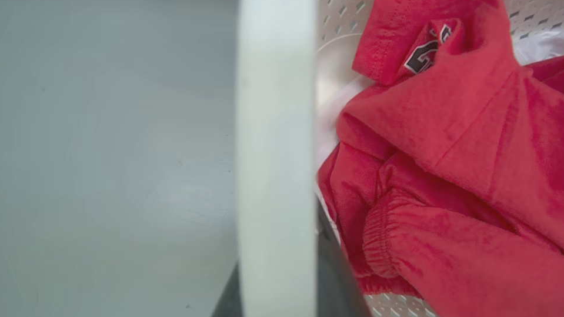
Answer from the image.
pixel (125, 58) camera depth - 211 millimeters.
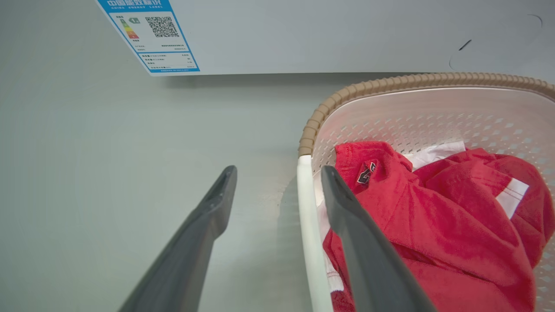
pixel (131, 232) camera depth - 276 millimeters.
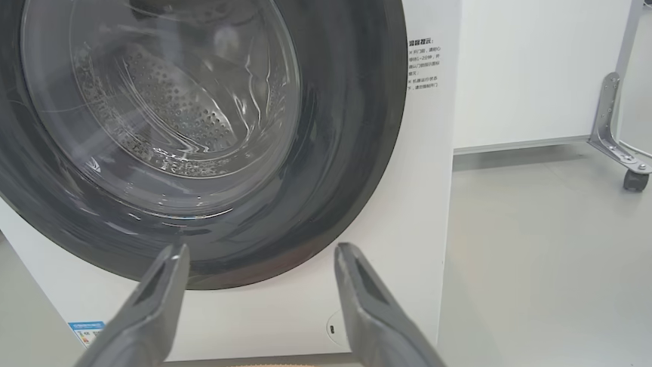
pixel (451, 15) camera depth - 404 millimeters.
